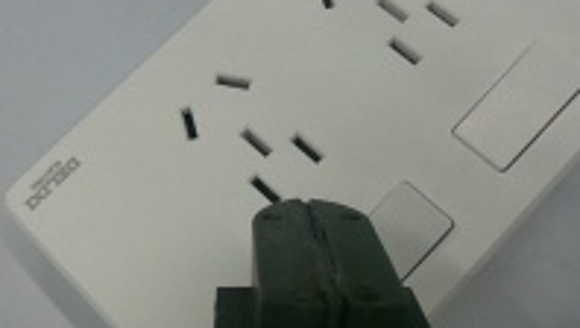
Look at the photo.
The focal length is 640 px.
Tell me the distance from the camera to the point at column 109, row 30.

18.1 cm

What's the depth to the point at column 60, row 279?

15.4 cm

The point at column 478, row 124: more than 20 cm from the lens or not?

No

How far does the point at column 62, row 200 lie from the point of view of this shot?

13.5 cm

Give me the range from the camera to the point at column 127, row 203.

13.4 cm

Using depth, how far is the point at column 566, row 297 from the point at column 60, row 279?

12.1 cm

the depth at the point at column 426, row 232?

12.8 cm

